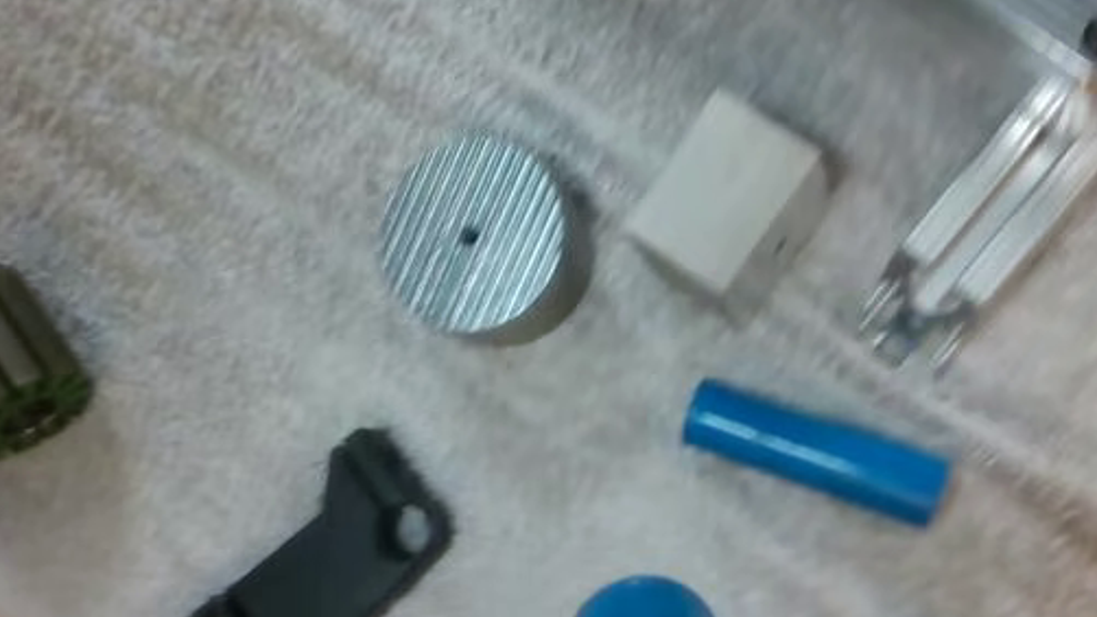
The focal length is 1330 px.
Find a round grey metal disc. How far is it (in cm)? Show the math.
Location: (477, 248)
Edges: (476, 134), (476, 335)
Size in pixels = 335 - 134 = 201 px
True size ≈ 5.2 cm
Depth = focal length * true size / size in pixels = 1330 * 5.2 / 201 = 34.4 cm
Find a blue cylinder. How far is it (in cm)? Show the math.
Location: (851, 462)
Edges: (692, 406), (945, 496)
Size in pixels = sqrt((945 - 692)^2 + (496 - 406)^2) = 269 px
True size ≈ 6.4 cm
Depth = focal length * true size / size in pixels = 1330 * 6.4 / 269 = 31.6 cm
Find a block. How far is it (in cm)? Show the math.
Location: (739, 200)
Edges: (682, 283), (785, 130)
Size in pixels = sqrt((785 - 682)^2 + (283 - 130)^2) = 184 px
True size ≈ 4.2 cm
Depth = focal length * true size / size in pixels = 1330 * 4.2 / 184 = 30.4 cm
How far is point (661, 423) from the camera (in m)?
0.348
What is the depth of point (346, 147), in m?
0.376
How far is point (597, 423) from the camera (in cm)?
35.2
